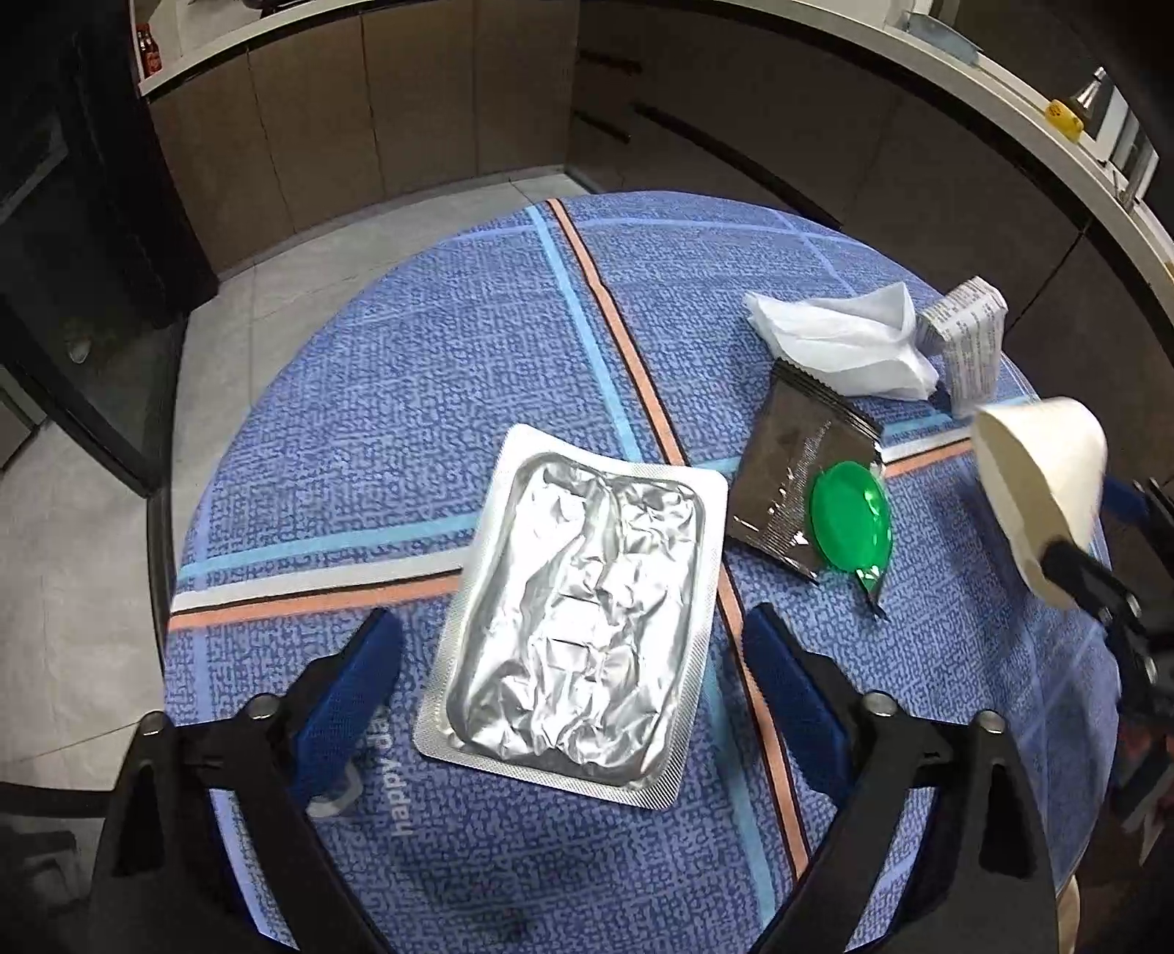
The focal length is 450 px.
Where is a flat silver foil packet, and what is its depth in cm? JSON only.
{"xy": [580, 624], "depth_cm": 11.1}
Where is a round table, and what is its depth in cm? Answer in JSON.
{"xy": [382, 412], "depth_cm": 14.6}
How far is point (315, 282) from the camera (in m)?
0.978
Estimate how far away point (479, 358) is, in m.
0.161
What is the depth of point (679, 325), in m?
0.180
